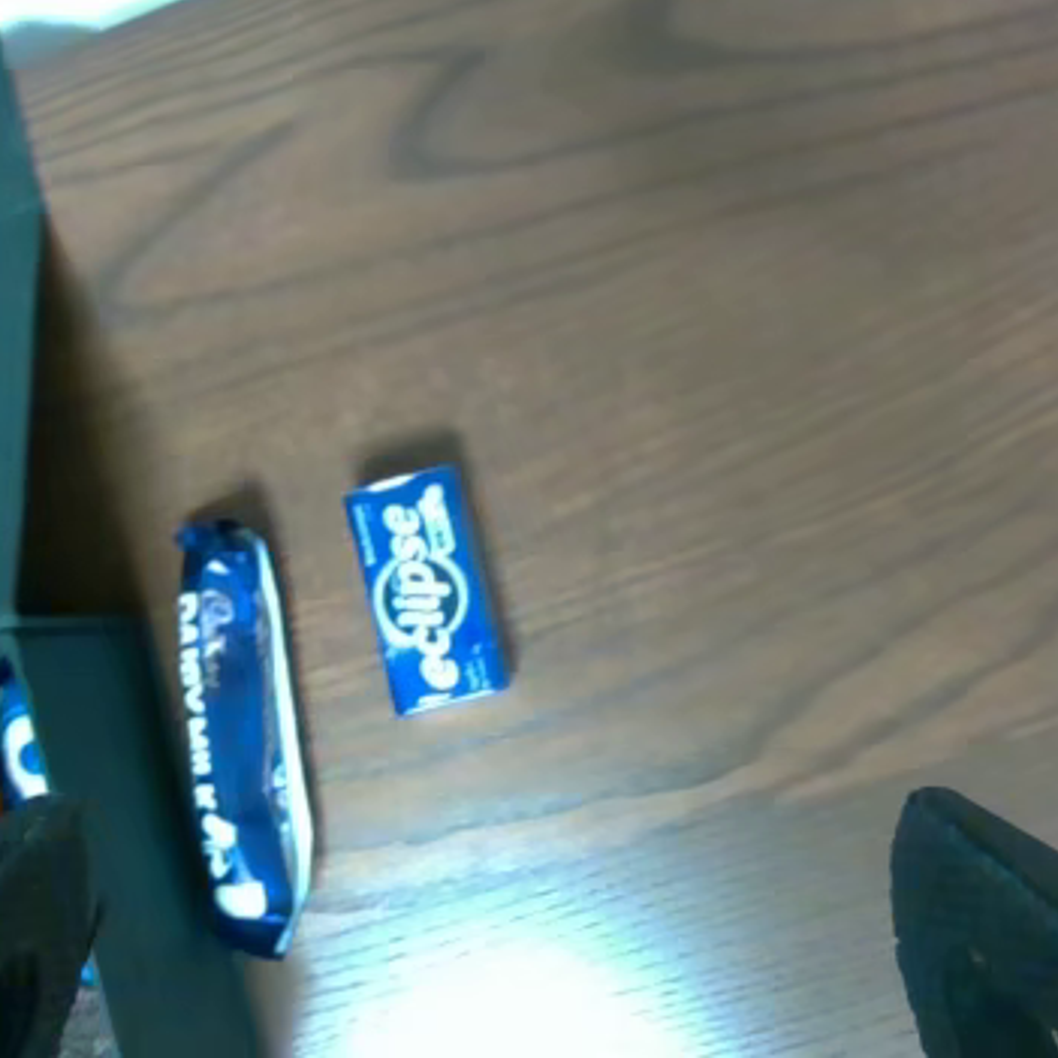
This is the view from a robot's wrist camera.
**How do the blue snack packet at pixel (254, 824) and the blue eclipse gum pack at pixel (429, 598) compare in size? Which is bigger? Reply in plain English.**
The blue snack packet wins.

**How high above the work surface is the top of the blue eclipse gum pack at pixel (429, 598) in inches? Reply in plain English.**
Its top is 0.9 inches up.

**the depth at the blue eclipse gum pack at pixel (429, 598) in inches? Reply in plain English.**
Around 12.8 inches.

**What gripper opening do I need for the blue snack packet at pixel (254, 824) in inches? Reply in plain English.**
Looks like 1.4 inches.

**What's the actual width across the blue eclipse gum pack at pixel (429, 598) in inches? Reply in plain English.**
roughly 1.6 inches

